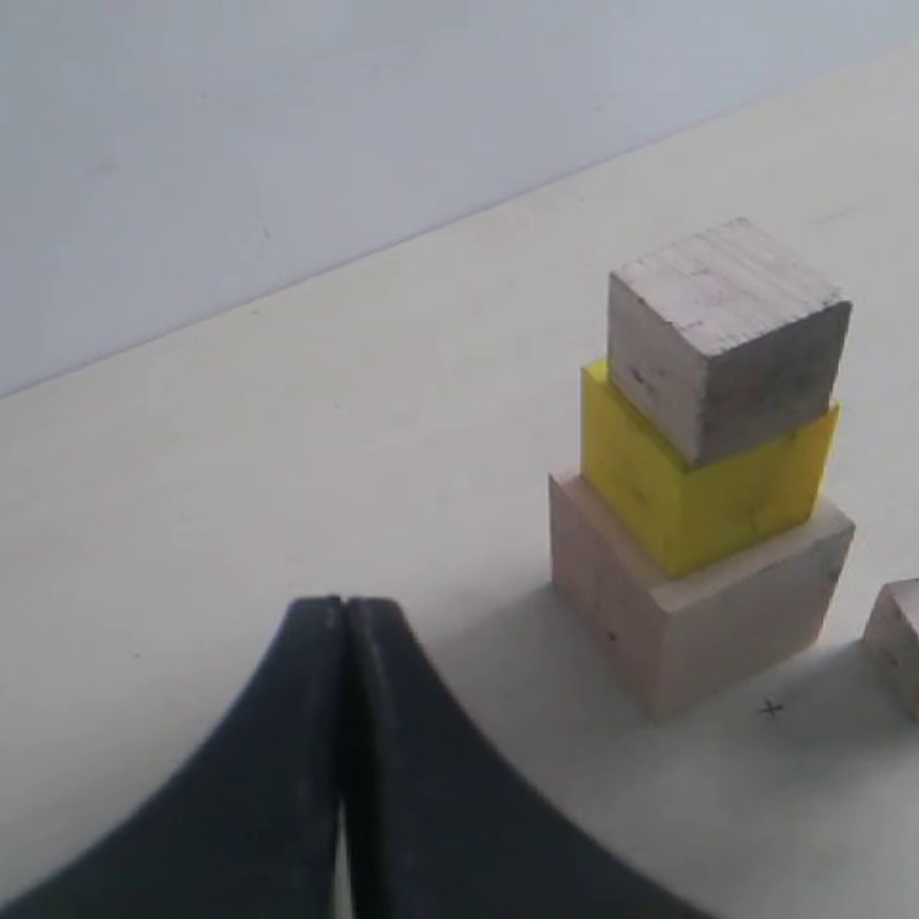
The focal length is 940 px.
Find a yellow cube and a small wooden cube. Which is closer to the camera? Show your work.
Yellow cube: at (697, 515), depth: about 32.3 cm
Small wooden cube: at (726, 334), depth: about 27.4 cm
Compare the depths: 27.4 < 32.3
Closer: small wooden cube
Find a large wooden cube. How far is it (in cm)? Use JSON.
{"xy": [694, 636], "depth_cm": 35.3}
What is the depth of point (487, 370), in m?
0.552
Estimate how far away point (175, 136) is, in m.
0.545
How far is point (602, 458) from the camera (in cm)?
35.8
